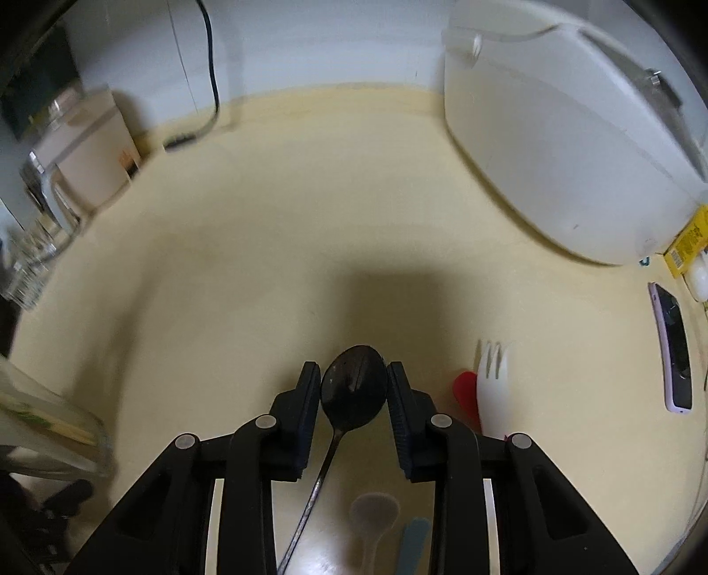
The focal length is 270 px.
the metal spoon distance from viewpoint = 11.1 centimeters.
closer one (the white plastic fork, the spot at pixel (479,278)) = The white plastic fork.
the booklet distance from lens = No booklet in view.
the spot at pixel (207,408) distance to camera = 14.3 centimeters.
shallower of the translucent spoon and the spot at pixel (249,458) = The spot at pixel (249,458).
